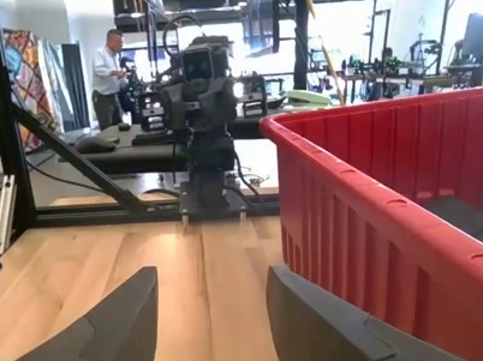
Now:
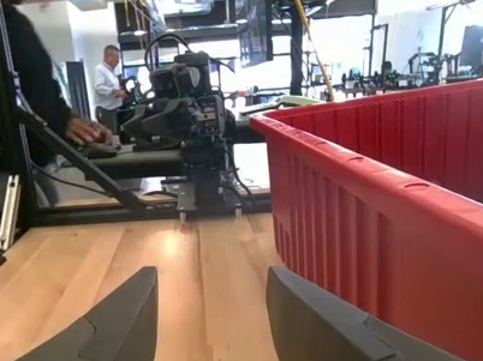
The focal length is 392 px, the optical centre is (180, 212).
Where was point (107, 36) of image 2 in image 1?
[104, 18]
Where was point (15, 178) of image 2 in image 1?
[10, 178]
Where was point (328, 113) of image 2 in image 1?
[338, 118]
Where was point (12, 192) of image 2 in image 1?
[8, 192]
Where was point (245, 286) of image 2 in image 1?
[251, 299]
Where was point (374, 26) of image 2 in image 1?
[375, 12]
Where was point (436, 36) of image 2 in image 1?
[439, 23]
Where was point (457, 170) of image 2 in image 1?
[469, 178]
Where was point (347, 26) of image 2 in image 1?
[348, 11]
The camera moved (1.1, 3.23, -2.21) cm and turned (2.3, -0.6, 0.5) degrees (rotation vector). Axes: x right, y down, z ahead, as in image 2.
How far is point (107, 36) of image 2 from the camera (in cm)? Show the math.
Match in image 1: (104, 18)
Lens distortion: small
Corrected for the turn = (104, 18) rotated by (-2.3, 0.6, -0.5) degrees = (108, 38)
Shift in y = 38 − 36 = 2 px, too small to triangulate
Depth ≈ 589.9 cm
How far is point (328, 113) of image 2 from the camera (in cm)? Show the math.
Match in image 1: (338, 118)
Lens distortion: small
Corrected for the turn = (338, 118) rotated by (-2.3, 0.6, -0.5) degrees = (341, 133)
Shift in y = 133 − 113 = 20 px
Pixels from centre = 133 − 212 = -79 px
Depth = (focal length × move down − pixels from centre × move ahead) ÷ shift = (392 × 3.23 − (-79) × (-2.21)) ÷ 20 = (1266.16 − 174.59) ÷ 20 = 1091.57 ÷ 20 = 54.6 cm
